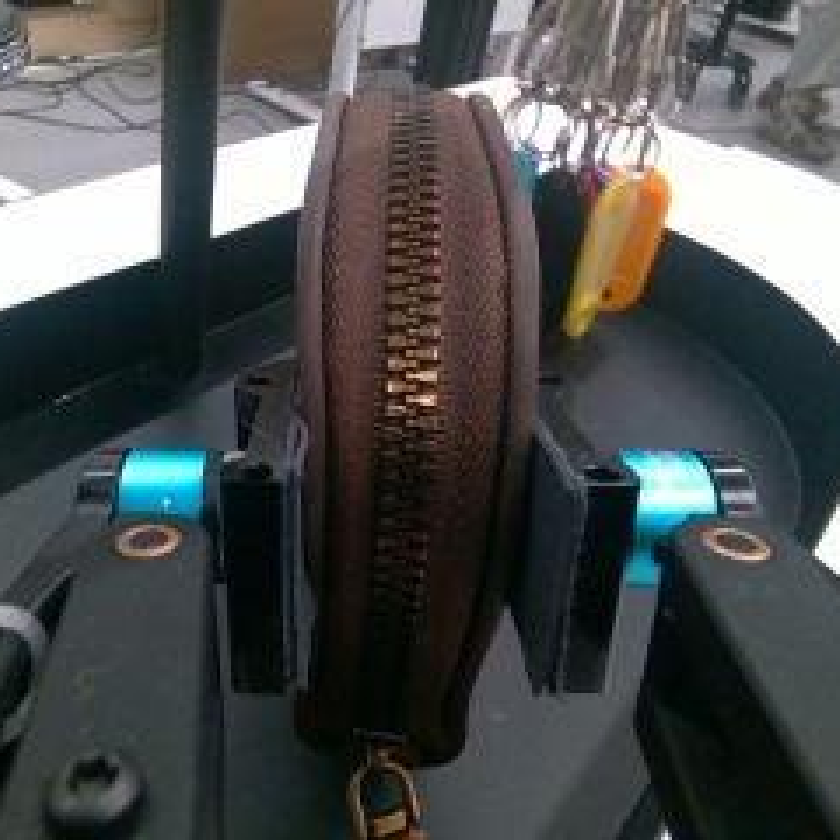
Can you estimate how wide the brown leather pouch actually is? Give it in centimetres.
2.6 centimetres
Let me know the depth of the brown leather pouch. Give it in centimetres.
8.7 centimetres
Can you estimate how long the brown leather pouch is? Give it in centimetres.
8.9 centimetres
